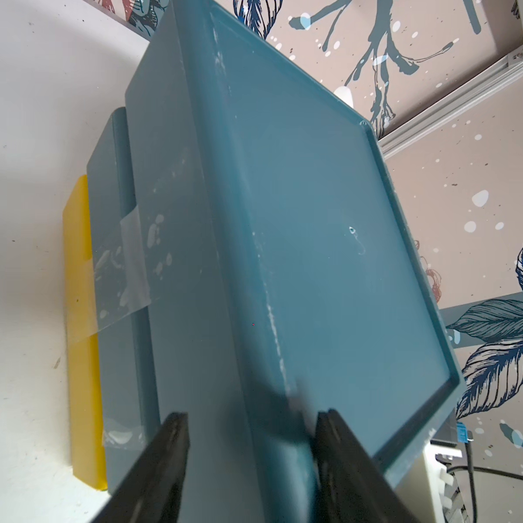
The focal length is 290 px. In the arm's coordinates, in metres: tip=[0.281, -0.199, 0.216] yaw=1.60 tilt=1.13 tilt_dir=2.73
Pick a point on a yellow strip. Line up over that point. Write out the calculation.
Yellow strip: at (90, 465)
Going straight down, the gripper lands at: (253, 421)
Gap right in the image ≈ -0.001 m
Gap up in the image ≈ -0.023 m
Image right, in the arm's axes = (cos(yaw), sin(yaw)) = (cos(1.60), sin(1.60)) = (-0.029, 1.000)
Image up, in the arm's axes = (-sin(yaw), cos(yaw)) = (-1.000, -0.029)
Move = gap right × image right + gap up × image up = -0.001 × (-0.029, 1.000) + (-0.023) × (-1.000, -0.029) = (0.023, 0.000) m
Target = tip + move = (0.281, -0.199) + (0.023, 0.000) = (0.304, -0.199) m
Length of the move = √(0.023² + 0.000²) = 0.023 m
Lined up already (within 0.02 m)? 0.023 ≥ 0.02, so no
